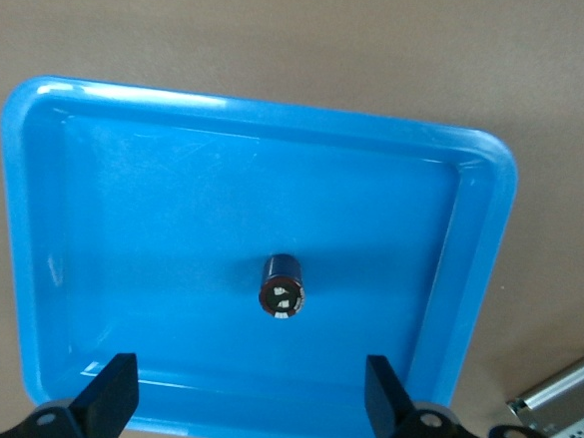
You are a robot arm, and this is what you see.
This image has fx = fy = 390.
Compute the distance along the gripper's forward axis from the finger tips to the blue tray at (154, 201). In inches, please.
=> That'd be 5.1 in.
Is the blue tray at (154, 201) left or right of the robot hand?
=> I'm going with left.
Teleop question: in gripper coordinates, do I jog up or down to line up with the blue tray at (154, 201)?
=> Move the gripper up.
